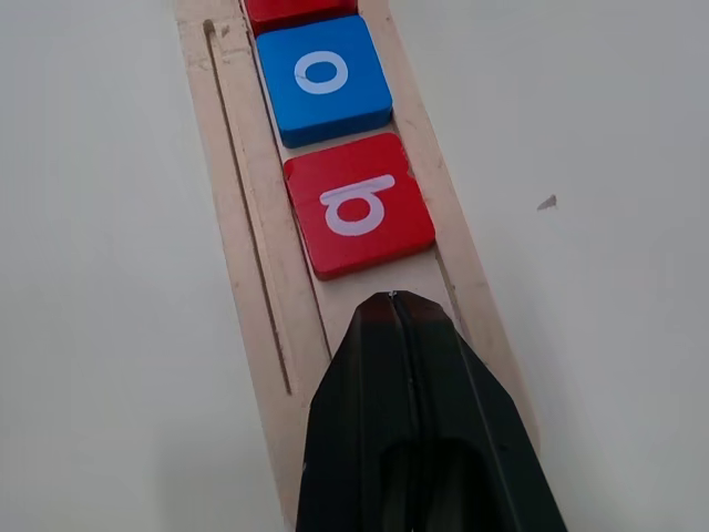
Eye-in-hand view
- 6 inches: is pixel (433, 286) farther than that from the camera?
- Nope
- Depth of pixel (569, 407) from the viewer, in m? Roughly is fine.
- 0.11 metres
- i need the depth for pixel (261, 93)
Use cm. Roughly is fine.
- 11 centimetres
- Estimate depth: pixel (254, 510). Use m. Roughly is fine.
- 0.10 metres
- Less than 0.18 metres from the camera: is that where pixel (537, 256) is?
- Yep
